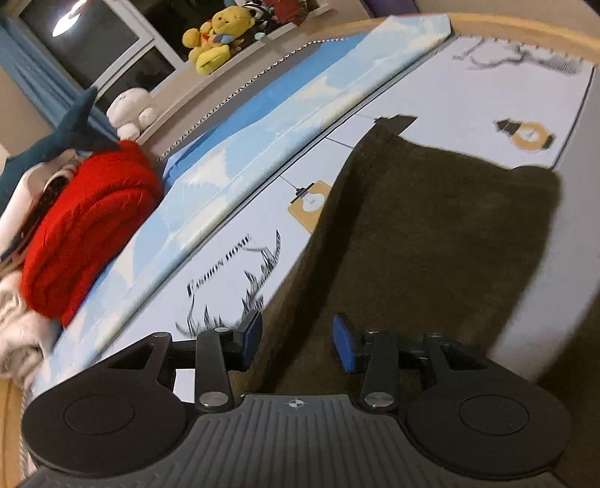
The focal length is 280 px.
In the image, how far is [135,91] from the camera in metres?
0.912

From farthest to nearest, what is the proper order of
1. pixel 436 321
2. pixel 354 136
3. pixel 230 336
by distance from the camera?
pixel 354 136
pixel 436 321
pixel 230 336

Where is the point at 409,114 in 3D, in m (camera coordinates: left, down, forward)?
(-0.158, -0.193, 0.340)

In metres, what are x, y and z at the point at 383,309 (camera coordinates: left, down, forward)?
(-0.068, 0.045, 0.211)

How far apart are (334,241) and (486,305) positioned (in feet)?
0.488

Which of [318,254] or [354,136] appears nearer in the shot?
[318,254]

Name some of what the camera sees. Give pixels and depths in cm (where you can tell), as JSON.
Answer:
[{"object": "folded red blanket", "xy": [86, 229], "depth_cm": 56.4}, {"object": "blue shark plush", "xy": [56, 139]}, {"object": "yellow bear toy", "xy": [218, 38], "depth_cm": 90.1}, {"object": "pant leg", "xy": [431, 233], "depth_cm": 22.4}]

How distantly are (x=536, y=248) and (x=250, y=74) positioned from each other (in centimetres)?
115.6

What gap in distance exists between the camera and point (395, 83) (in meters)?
0.408

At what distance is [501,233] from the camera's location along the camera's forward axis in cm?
18.4

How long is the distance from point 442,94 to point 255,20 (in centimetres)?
106.2

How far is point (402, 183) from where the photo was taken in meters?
0.272

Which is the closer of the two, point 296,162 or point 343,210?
point 343,210

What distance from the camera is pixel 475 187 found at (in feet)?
0.729

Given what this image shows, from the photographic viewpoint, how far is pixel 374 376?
0.219 ft

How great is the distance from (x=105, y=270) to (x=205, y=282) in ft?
1.618

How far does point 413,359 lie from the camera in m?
0.081

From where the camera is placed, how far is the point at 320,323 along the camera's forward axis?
0.208m
